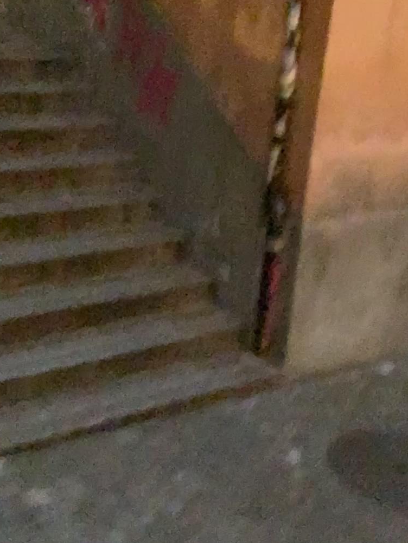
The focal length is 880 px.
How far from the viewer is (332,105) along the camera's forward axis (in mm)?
4452

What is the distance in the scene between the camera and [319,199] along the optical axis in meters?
4.68

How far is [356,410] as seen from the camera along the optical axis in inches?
180

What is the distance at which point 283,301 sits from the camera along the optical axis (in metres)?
4.84

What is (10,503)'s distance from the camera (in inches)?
141

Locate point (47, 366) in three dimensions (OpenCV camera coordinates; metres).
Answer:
(-0.77, 0.46, 4.31)

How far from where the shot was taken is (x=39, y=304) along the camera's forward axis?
14.9 ft

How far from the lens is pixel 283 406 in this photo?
4584 mm

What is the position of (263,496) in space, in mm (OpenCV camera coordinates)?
(256, 972, 3811)

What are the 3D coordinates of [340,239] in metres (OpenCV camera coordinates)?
(0.76, -0.18, 4.85)

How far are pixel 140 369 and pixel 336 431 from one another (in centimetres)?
104

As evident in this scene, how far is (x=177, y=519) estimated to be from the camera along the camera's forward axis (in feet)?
11.8

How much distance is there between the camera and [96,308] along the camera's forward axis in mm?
4829
